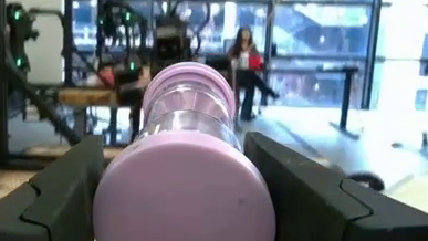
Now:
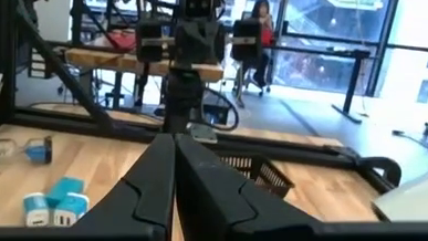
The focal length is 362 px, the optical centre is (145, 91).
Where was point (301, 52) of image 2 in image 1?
[293, 72]
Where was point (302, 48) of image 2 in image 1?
[293, 68]
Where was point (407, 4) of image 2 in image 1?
[389, 19]
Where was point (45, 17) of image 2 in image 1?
[37, 60]
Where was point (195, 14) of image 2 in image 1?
[167, 57]
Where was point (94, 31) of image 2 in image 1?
[85, 70]
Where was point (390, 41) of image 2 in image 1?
[378, 55]
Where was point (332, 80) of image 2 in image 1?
[328, 97]
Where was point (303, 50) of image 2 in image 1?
[294, 70]
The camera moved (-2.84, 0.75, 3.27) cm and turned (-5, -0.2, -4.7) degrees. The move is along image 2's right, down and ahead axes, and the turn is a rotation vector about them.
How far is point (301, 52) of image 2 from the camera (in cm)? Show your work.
Match in image 1: (293, 72)
Lens distortion: small
Corrected for the turn = (293, 72) rotated by (5, 0.2, 4.7) degrees = (298, 52)
Shift in x = 298 − 301 = -3 px, too small to triangulate
Depth by eye ≈ 403.4 cm
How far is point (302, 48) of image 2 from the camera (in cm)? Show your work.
Match in image 1: (293, 68)
Lens distortion: small
Corrected for the turn = (293, 68) rotated by (5, 0.2, 4.7) degrees = (298, 48)
Shift in x = 298 − 302 = -4 px, too small to triangulate
Depth by eye ≈ 402.9 cm
